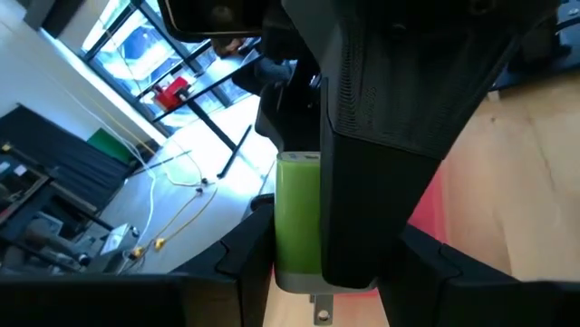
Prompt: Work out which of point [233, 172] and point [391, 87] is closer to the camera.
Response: Point [391, 87] sits closer.

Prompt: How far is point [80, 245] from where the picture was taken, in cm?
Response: Somewhere near 304.5 centimeters.

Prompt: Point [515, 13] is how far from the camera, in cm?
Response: 6.1 centimeters, roughly.

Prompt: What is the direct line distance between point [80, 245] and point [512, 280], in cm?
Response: ~384.0 centimeters

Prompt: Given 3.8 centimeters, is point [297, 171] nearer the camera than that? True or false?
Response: false

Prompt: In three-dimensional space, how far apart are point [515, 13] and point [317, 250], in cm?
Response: Estimated: 7.3 centimeters.

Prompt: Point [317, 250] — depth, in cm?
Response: 8.5 centimeters from the camera.

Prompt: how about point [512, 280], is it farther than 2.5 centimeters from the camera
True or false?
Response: true

